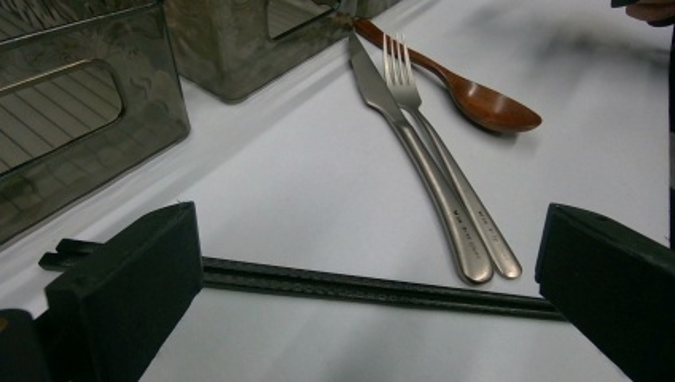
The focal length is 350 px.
**Question:** Pixel [330, 322] and pixel [650, 247]: which of them is farther from the lens?
**Answer:** Pixel [330, 322]

**Question:** If you measured from the camera, would pixel [616, 336] or pixel [164, 26] be closer?
**Answer:** Pixel [616, 336]

**Question:** Guess how far pixel [295, 257] is from the lens.
**Answer:** 16.3 centimetres

**Question:** Judging from the image, how far is pixel [330, 322] from pixel [295, 257]?
**Answer:** 3.4 centimetres

**Question:** Please give distance of pixel [470, 223] from pixel [285, 207].
**Answer:** 9.7 centimetres

**Question:** How far from the camera would you say pixel [470, 223] is?
**Answer:** 18.2 centimetres

**Question:** I'd like the distance from the camera to pixel [285, 207].
**Answer:** 18.1 centimetres

